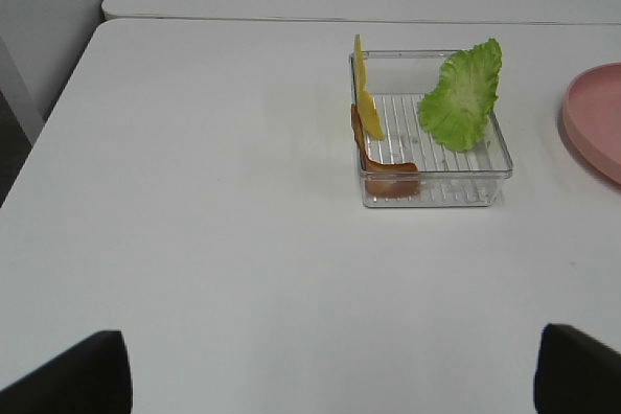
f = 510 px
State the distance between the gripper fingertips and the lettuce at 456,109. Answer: roughly 43.7 centimeters
